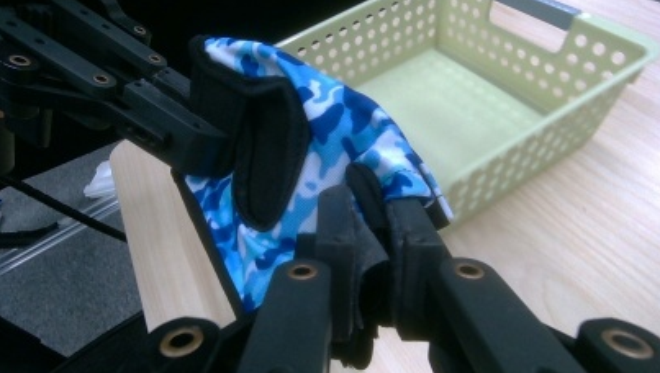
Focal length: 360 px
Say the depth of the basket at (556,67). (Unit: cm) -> 29.9 centimeters
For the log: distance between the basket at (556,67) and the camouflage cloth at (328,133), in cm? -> 29.0 centimeters
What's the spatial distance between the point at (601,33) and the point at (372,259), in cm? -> 29.0 centimeters
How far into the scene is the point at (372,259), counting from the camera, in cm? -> 7.4 centimeters
